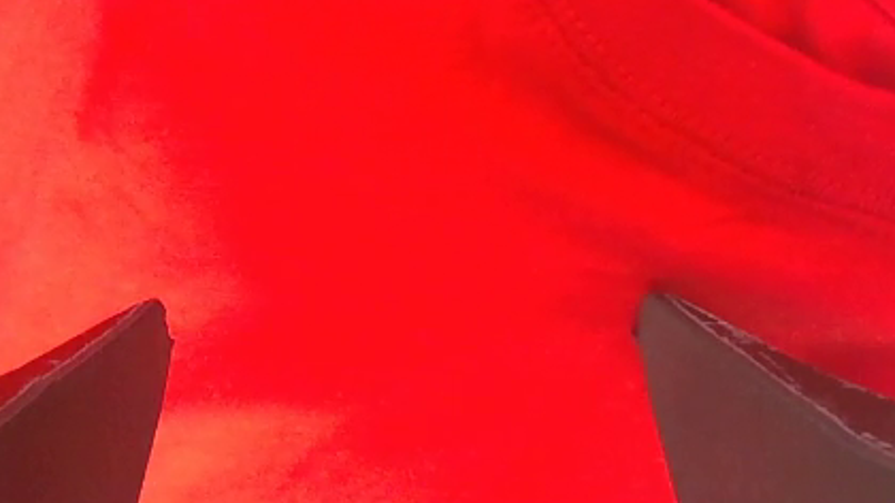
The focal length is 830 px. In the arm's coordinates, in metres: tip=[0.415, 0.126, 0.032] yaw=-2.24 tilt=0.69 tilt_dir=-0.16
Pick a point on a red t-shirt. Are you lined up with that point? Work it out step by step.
Red t-shirt: pixel (397, 37)
Where the gripper would land, going straight down: (432, 291)
Gap right in the image ≈ -0.006 m
Gap up in the image ≈ 0.049 m
Image right, in the arm's axes = (cos(yaw), sin(yaw)) = (cos(-2.24), sin(-2.24)) = (-0.620, -0.784)
Image up, in the arm's axes = (-sin(yaw), cos(yaw)) = (0.784, -0.620)
Move = gap right · image right + gap up · image up = -0.006 · (-0.620, -0.784) + 0.049 · (0.784, -0.620) = (0.042, -0.026) m
New position = tip + move = (0.415, 0.126) + (0.042, -0.026) = (0.457, 0.100) m
Length of the move = √(0.042² + (-0.026)²) = 0.049 m
Lined up (within 0.02 m)? 0.049 ≥ 0.02, so no
